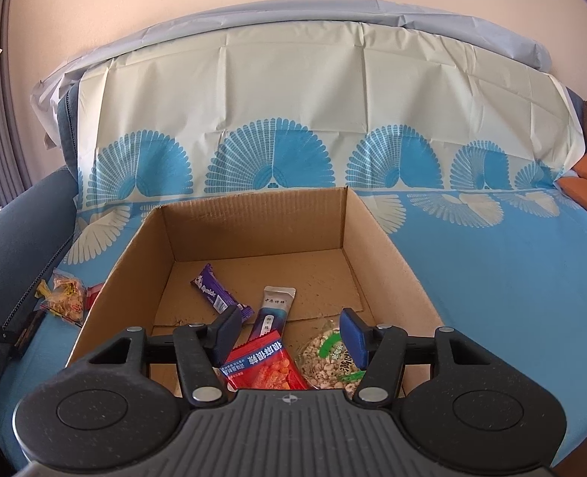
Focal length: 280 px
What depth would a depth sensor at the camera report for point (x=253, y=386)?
about 21.5cm
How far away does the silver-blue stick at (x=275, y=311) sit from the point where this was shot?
about 31.8cm
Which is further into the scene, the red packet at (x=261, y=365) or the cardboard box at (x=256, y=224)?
the cardboard box
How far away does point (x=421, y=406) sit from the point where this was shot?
about 4.9cm
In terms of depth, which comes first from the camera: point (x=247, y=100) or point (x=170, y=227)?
point (x=170, y=227)
